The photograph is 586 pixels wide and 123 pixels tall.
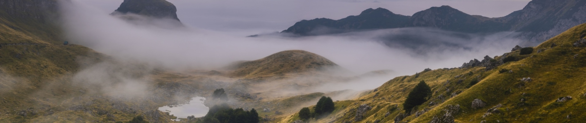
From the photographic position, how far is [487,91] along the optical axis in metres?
74.3

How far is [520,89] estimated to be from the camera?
71312 mm

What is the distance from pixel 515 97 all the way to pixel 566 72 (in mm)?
14136

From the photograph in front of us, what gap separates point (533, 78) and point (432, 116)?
81.1 feet

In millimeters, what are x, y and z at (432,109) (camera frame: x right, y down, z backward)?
(33128, 11309, -77375)

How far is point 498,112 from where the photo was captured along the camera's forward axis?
2591 inches

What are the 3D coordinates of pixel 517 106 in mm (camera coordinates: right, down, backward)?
(45504, 9026, -66000)

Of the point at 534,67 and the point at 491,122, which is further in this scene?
the point at 534,67

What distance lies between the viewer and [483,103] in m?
70.8

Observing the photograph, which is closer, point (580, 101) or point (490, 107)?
point (580, 101)

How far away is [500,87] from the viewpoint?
74.0m

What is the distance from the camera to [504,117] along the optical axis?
64.0m

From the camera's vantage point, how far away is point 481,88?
75.9 m

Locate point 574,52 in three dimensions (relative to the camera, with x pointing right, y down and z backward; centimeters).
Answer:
(6696, -215, -7756)

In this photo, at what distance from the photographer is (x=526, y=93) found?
68625mm

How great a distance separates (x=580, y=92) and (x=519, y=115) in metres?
11.4

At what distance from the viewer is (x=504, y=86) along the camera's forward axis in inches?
2906

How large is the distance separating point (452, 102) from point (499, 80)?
13.6m

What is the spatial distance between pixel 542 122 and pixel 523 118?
361cm

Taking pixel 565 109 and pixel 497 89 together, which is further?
pixel 497 89

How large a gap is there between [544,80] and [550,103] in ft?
35.1
